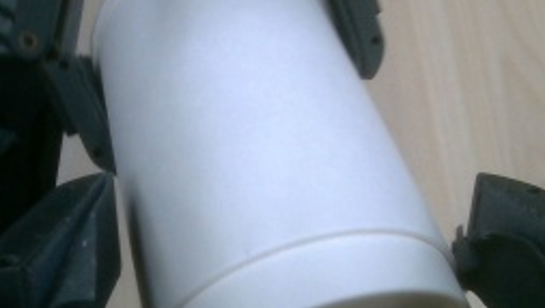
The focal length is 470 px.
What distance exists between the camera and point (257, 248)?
82 mm

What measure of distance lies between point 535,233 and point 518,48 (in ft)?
0.779

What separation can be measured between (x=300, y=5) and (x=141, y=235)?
2.97 inches

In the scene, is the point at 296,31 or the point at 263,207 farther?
the point at 296,31

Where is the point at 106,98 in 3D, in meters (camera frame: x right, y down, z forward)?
(-0.046, -0.016, 0.128)

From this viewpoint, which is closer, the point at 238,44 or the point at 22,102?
the point at 238,44

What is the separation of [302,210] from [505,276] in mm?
39

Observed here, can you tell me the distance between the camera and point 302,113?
9.9cm

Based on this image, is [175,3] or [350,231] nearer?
[350,231]

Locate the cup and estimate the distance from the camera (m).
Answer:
(268, 175), 0.090 m

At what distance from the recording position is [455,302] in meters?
0.089

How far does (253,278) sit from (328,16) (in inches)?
3.64

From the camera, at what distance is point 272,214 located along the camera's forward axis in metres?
0.085

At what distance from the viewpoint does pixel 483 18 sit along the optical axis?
0.950ft

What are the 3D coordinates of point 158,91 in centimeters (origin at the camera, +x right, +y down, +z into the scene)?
(-2.7, -1.5, 10.9)

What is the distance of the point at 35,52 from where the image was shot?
125 mm

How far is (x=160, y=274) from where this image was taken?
0.293 ft

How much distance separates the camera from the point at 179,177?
0.096 m
